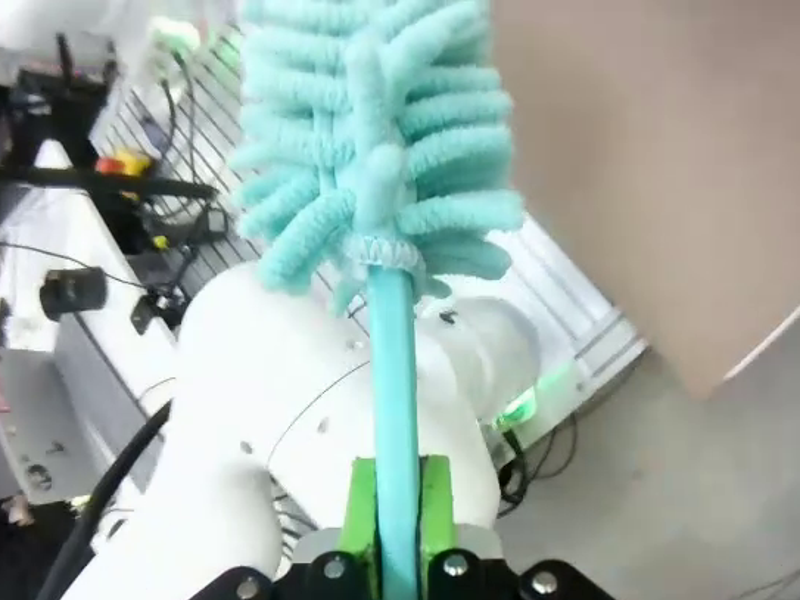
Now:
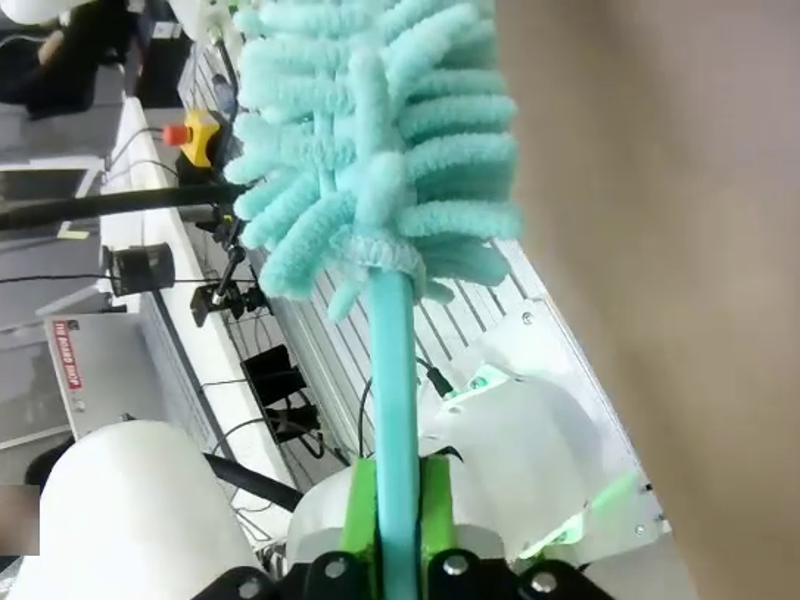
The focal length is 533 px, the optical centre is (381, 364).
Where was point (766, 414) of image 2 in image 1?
[654, 218]
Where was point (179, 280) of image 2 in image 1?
[112, 298]
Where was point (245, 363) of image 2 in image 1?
hidden
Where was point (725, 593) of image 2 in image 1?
[667, 338]
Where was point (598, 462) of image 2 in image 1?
[535, 342]
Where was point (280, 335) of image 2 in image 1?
hidden
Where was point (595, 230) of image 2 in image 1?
[535, 146]
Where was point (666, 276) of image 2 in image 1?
[581, 161]
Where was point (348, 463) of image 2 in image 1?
hidden
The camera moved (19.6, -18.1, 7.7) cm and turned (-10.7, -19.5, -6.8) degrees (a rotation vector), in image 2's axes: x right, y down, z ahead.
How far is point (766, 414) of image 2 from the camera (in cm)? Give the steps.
In image 1: (654, 218)
Lens distortion: too large to triangulate
Depth ≈ 20.5 cm
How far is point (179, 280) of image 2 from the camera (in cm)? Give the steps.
In image 1: (112, 298)
Lens distortion: too large to triangulate
Depth ≈ 84.0 cm
